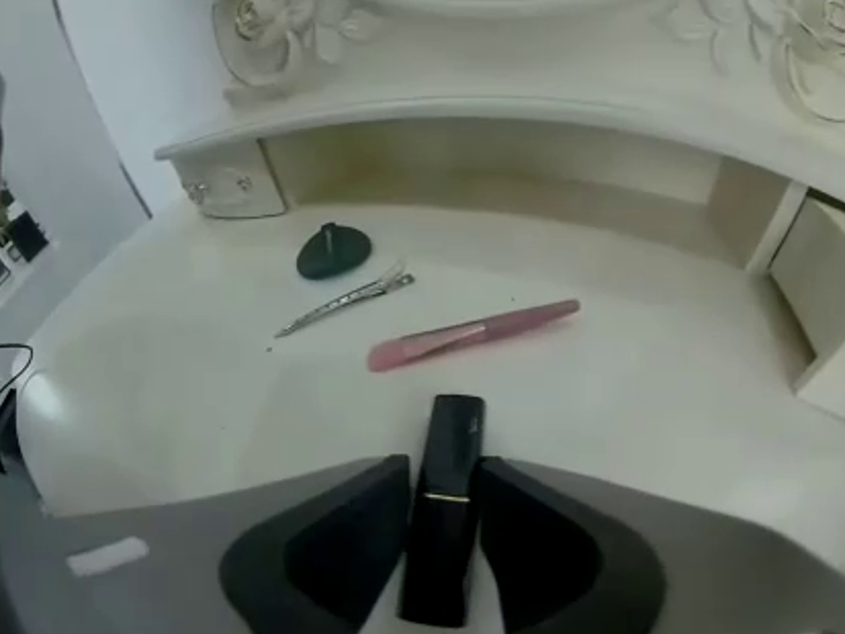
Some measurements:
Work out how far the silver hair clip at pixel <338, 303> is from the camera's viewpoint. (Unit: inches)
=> Maybe 7.2 in.
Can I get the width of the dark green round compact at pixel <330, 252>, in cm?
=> Approximately 5.3 cm.
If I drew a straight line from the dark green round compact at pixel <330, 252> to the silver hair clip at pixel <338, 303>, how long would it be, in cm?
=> That's roughly 4.1 cm.
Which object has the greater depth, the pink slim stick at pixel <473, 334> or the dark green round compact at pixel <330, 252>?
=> The dark green round compact, I'd say.
